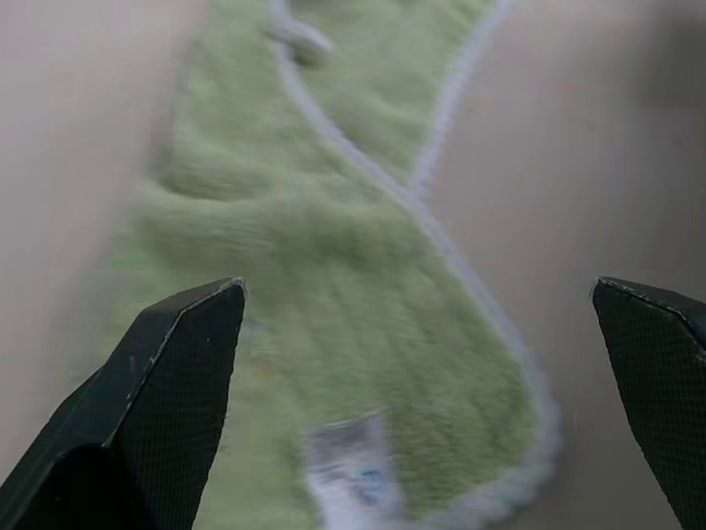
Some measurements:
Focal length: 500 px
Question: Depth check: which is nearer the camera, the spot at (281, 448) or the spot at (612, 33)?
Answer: It's the spot at (281, 448).

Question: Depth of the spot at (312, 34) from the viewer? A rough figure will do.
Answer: About 10 in from the camera.

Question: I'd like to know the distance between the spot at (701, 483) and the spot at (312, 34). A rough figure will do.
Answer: Straight line: 10 in.

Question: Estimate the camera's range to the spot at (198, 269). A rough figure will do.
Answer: 7 in.

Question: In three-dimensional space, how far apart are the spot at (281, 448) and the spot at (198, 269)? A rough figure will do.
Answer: They're about 3 in apart.

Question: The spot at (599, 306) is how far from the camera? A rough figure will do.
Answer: Somewhere near 4 in.

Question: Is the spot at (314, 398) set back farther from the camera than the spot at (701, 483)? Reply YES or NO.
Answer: YES

